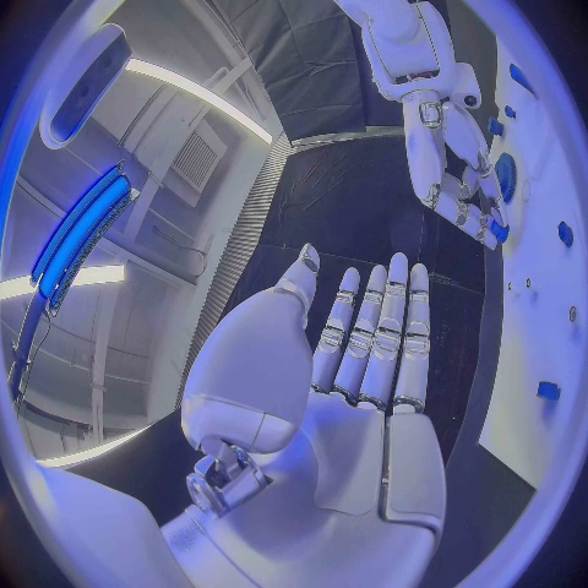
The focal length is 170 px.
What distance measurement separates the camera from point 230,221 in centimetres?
150.2

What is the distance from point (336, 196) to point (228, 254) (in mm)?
978

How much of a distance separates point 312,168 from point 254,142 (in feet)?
3.397

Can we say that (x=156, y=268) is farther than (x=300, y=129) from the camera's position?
Yes

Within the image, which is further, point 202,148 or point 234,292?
point 202,148

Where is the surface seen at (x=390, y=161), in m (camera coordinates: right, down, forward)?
(0.543, -0.625, 0.755)

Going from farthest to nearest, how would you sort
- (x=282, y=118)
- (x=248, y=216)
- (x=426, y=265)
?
1. (x=248, y=216)
2. (x=282, y=118)
3. (x=426, y=265)

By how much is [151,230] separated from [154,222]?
86 millimetres

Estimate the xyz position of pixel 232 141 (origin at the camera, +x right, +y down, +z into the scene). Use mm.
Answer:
(-802, -1539, 1646)

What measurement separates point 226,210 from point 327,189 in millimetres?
1144

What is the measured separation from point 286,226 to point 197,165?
141.7cm

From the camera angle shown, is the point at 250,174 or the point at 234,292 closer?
the point at 234,292

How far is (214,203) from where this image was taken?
1658 millimetres

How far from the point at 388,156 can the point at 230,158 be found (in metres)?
1.767

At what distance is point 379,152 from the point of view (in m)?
0.805

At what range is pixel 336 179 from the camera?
0.922m

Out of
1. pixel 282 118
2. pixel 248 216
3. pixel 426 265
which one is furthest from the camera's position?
pixel 248 216

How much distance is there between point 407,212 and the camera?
654 millimetres

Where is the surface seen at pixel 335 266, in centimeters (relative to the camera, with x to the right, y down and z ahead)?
(18.8, -11.4, 79.6)

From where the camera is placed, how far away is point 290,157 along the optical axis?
124.5 cm

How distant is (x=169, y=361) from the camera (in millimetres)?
1476

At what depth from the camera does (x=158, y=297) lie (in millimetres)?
1490

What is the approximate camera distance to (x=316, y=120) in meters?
0.953
